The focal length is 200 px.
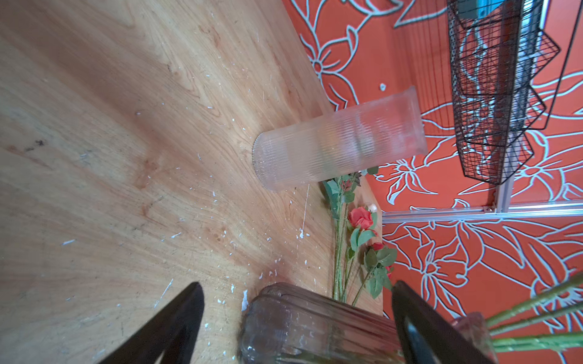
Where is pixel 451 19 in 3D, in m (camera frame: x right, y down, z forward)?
(0.260, -0.245, 0.342)

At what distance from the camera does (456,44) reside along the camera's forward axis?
419 mm

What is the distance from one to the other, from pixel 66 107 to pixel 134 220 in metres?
0.09

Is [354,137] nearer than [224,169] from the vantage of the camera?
Yes

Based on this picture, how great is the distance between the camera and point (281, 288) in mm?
243

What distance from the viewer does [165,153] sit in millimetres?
188

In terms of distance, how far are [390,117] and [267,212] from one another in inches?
7.48

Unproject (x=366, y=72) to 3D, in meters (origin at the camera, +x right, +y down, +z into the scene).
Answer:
(0.175, -0.242, 0.512)

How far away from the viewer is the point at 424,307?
7.5 cm

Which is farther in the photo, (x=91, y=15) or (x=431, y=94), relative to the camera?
(x=431, y=94)

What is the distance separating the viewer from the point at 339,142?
229 millimetres

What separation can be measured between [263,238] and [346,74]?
1.455ft

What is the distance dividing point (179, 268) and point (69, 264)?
0.07 m

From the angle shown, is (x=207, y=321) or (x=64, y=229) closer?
(x=64, y=229)

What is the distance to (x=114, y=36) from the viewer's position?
0.17 meters

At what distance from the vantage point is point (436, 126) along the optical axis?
572mm

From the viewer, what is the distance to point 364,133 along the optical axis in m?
0.21

